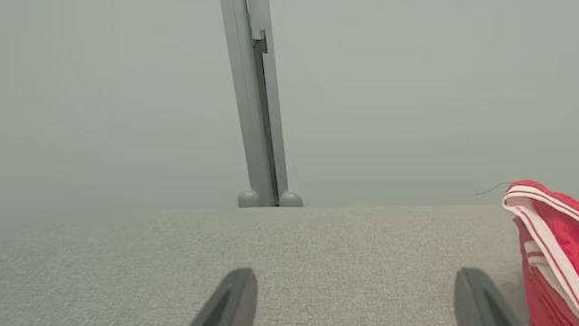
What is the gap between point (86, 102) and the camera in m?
0.858

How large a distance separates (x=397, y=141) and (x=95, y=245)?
1.609 ft

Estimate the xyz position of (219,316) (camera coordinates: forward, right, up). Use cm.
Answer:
(9.2, -1.3, -2.9)

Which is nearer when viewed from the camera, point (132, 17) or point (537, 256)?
point (537, 256)

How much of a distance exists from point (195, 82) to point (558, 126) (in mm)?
572

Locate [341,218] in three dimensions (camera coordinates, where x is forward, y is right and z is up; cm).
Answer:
(48.5, 5.0, -5.5)

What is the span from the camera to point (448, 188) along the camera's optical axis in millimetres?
803

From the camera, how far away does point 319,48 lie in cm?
76.0

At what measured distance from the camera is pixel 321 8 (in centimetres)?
74.0

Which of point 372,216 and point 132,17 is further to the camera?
point 132,17

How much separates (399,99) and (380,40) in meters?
0.092

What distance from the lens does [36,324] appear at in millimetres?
355

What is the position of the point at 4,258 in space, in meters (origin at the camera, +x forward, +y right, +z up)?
(0.459, -0.255, -0.087)

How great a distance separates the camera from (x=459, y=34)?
71.6 cm

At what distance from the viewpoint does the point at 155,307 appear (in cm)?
36.0

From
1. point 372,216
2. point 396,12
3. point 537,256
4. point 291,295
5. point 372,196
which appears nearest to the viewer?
point 537,256

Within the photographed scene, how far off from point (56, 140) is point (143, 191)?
161mm

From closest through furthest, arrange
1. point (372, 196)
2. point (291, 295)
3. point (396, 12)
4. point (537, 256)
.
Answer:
1. point (537, 256)
2. point (291, 295)
3. point (396, 12)
4. point (372, 196)

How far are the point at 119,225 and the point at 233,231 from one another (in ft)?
0.399

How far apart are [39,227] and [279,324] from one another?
320 millimetres

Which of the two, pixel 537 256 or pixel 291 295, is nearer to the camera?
pixel 537 256

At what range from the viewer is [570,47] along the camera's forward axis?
0.694m

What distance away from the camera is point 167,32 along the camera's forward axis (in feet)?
2.616
